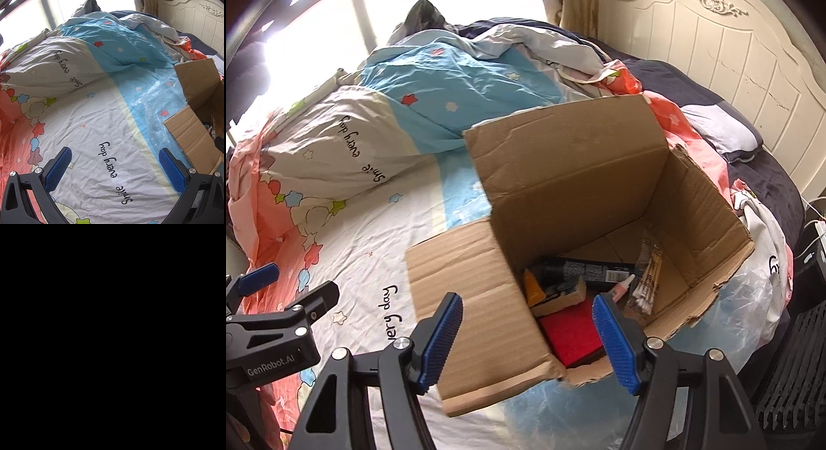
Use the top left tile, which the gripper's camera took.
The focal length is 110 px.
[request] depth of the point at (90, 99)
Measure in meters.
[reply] The depth is 0.427 meters.
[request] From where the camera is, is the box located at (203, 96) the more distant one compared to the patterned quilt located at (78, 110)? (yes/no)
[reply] No
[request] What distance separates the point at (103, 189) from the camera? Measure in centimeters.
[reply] I'd estimate 24.5 centimeters.
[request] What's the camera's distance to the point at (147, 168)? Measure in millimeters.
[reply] Roughly 264 millimeters from the viewpoint.
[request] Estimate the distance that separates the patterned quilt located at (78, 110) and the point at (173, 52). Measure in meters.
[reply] About 0.545 meters, straight-line.
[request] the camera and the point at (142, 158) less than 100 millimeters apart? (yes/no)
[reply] No
